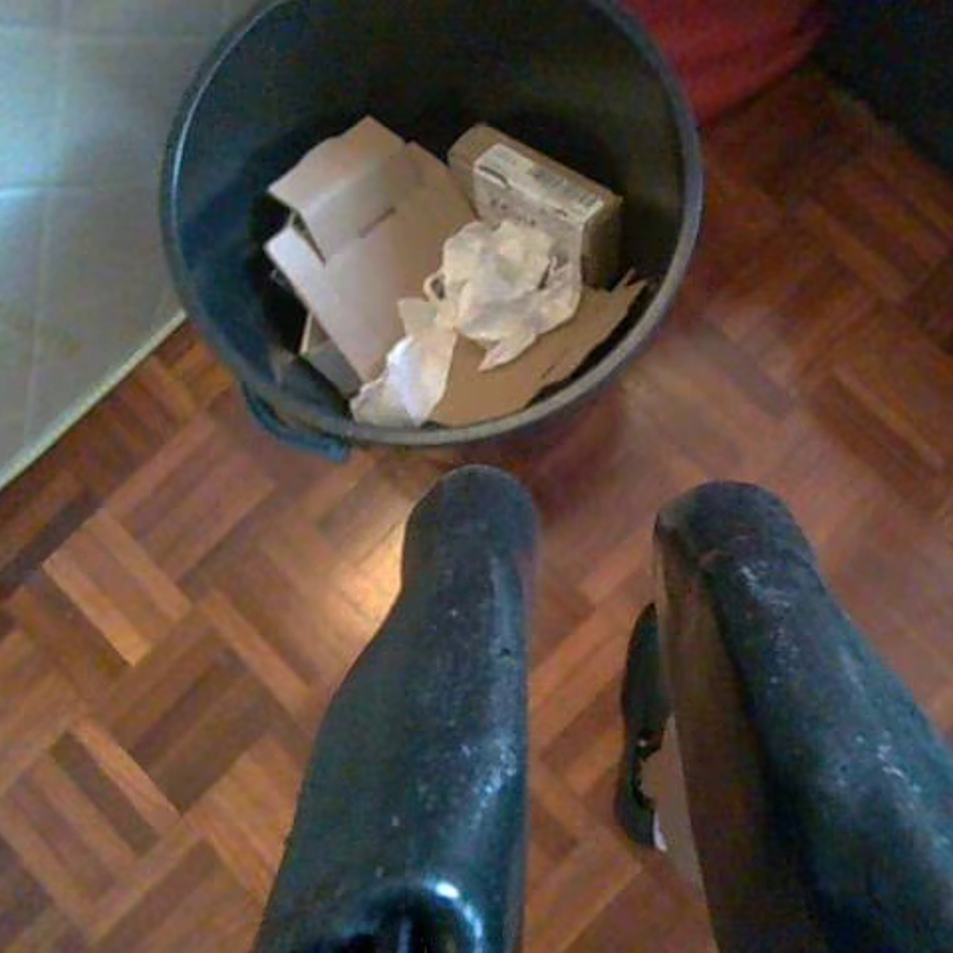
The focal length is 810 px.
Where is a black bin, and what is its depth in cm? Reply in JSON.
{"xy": [681, 159], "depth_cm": 42.9}
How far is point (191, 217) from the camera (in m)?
0.452
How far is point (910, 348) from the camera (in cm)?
67.9
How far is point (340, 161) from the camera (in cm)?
52.8
